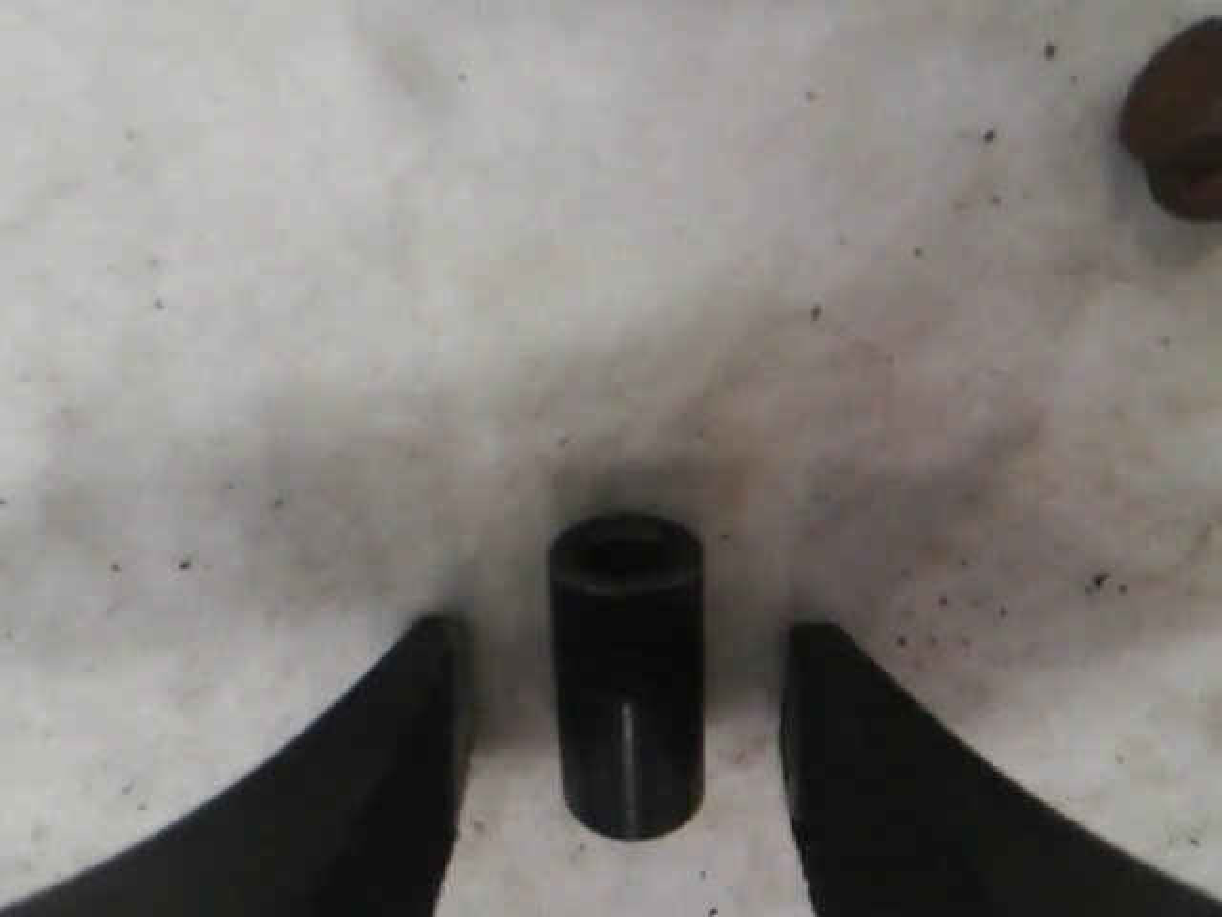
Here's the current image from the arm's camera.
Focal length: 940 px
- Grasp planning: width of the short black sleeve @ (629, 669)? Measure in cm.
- 1.7 cm.
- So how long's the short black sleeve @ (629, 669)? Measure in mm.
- 39 mm.
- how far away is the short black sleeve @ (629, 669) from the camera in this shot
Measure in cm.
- 10.4 cm.
